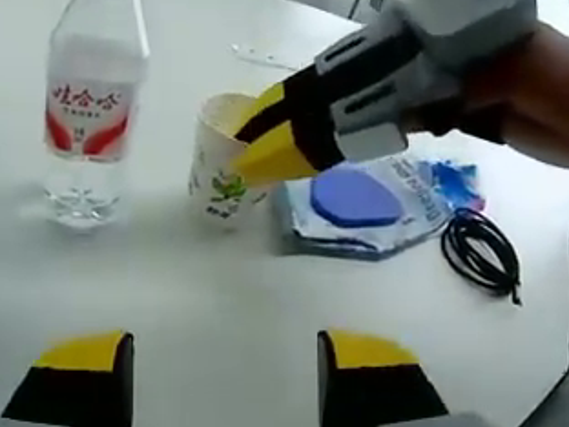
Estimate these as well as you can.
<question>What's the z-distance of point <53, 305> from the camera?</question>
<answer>18.0 cm</answer>
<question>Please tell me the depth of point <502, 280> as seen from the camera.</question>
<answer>36.1 cm</answer>
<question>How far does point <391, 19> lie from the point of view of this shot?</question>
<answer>18.7 cm</answer>
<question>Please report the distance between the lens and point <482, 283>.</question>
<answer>35.8 cm</answer>
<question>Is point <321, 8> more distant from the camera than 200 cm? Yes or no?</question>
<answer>yes</answer>
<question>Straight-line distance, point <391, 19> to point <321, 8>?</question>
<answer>365.5 cm</answer>
